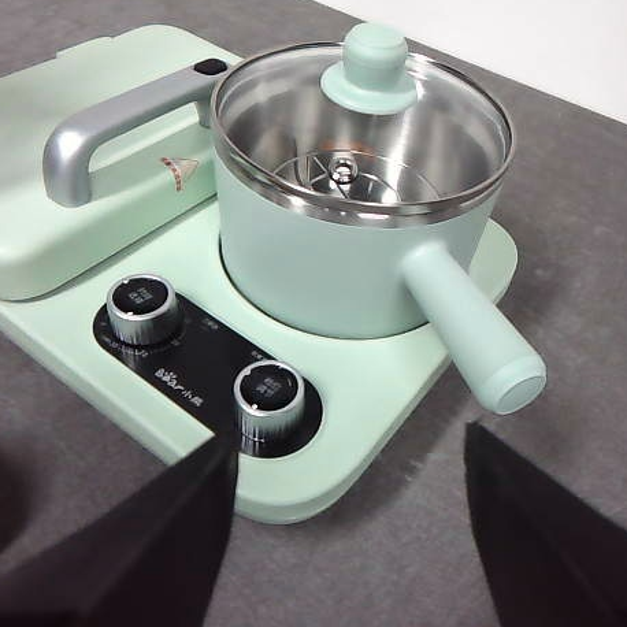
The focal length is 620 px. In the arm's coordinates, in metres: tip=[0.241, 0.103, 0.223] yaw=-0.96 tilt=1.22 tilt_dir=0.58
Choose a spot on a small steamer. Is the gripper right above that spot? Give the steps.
Small steamer: at (342, 245)
Going straight down, the gripper lands: below the image
Gap right in the image: about 0.001 m
Gap up in the image: about 0.159 m
Image right, in the arm's axes = (cos(yaw), sin(yaw)) = (cos(-0.96), sin(-0.96)) = (0.574, -0.819)
Image up, in the arm's axes = (-sin(yaw), cos(yaw)) = (0.819, 0.574)
Move = gap right * image right + gap up * image up = 0.001 * (0.574, -0.819) + 0.159 * (0.819, 0.574) = (0.131, 0.090) m
Target = tip + move = (0.241, 0.103) + (0.131, 0.090) = (0.372, 0.193) m
Length of the move = sqrt(0.131^2 + 0.090^2) = 0.159 m
Lined up (within 0.02 m)? 0.159 >= 0.02, so no
